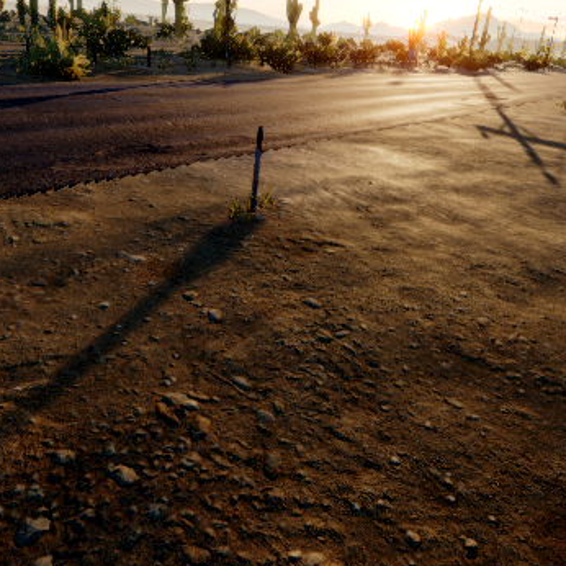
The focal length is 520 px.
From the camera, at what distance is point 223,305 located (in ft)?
15.1

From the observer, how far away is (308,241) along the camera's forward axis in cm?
606

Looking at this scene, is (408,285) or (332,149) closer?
(408,285)

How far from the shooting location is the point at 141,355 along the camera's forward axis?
3864 millimetres

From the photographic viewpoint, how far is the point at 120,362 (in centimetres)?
378

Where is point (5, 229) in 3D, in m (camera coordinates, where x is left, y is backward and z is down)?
(2.84, -5.31, -0.57)

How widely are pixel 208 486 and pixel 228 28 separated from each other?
69.5ft

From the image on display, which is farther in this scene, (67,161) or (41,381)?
(67,161)

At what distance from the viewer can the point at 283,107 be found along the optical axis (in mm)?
14600

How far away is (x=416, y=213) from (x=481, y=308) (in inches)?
104

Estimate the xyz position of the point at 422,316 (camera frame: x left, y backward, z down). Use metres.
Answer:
(-1.27, -4.88, 0.27)

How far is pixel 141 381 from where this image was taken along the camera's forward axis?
3.63 meters

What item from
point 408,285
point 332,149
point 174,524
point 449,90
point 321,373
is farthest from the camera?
point 449,90

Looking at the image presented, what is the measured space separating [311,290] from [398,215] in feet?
9.25

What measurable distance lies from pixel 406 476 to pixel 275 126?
9668mm

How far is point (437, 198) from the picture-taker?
817 cm

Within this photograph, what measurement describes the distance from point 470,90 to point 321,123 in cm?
1793

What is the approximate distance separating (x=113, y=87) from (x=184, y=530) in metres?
14.7

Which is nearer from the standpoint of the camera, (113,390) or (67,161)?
(113,390)

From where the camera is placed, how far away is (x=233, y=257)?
17.8 feet

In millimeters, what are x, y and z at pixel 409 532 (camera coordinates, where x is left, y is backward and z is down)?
(-657, -2948, 1262)

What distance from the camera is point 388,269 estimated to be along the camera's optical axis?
18.7 ft

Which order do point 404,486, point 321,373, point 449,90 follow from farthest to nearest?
point 449,90, point 321,373, point 404,486
